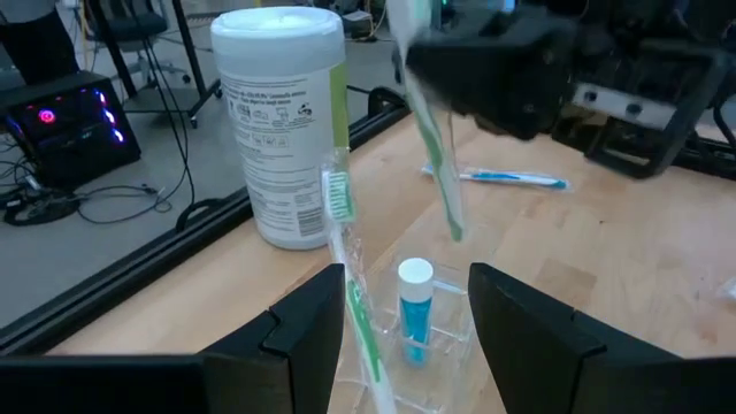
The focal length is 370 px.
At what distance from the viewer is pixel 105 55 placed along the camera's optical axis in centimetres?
253.9

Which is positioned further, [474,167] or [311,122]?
[474,167]

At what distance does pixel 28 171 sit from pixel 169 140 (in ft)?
2.349

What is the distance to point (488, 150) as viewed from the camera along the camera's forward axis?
554mm

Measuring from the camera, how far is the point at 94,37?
2.398 metres

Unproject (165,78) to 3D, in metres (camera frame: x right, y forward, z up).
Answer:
(-1.528, 2.743, 0.978)

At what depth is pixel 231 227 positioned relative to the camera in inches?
16.36

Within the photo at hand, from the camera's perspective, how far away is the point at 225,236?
0.410 metres

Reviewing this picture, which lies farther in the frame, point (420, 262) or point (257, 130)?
point (257, 130)

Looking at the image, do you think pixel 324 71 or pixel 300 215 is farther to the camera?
pixel 300 215

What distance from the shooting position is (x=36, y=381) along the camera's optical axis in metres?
0.036

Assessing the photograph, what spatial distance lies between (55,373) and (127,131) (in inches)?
99.23

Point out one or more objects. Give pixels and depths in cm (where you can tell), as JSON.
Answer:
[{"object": "blue white-capped tube", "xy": [413, 308], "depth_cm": 24.6}, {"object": "green-handled toothbrush", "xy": [345, 259]}, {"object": "wrapped green toothbrush", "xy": [435, 162], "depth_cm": 20.6}]

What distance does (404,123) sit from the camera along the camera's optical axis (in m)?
0.623

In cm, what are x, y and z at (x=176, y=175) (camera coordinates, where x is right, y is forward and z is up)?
(-107.5, 205.0, 19.5)

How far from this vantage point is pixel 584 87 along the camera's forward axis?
0.591ft

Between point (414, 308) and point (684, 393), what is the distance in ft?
0.688

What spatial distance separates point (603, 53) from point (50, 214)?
7.566 ft
